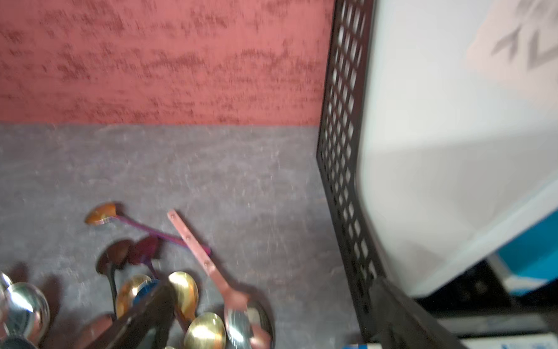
Question: The spot at pixel column 369, row 231 from the spot at pixel column 56, row 316, distance? In m, please. Roughly is fine.
Answer: 0.35 metres

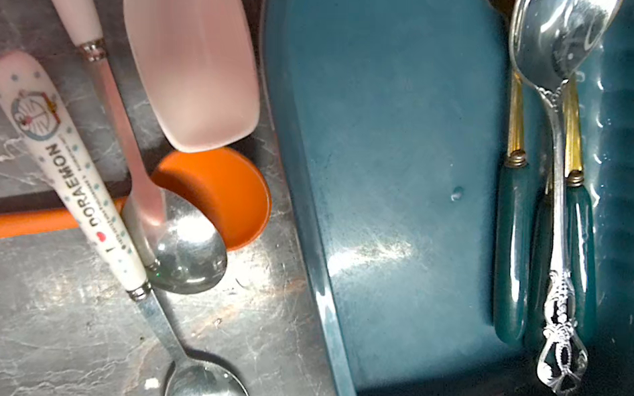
Question: The spot at pixel column 356, row 233 from the spot at pixel column 37, row 357, distance? In m, please. Roughly is fine.
Answer: 0.14 metres

